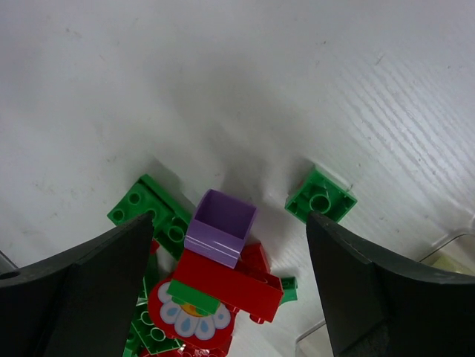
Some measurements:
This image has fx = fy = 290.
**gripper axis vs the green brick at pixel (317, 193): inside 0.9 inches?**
no

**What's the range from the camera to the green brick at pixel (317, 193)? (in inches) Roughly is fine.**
7 inches

